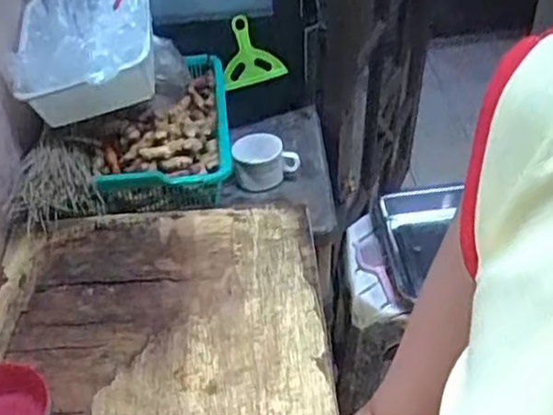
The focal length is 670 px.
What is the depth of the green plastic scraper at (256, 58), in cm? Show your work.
Endpoints: (241, 14), (241, 89)
Real size ≈ 14.7 cm
Apparent size = 89 − 14 = 75 px
Distance from the camera = focal length × real size / apparent size = 670 × 14.7 / 75 = 131.3 cm
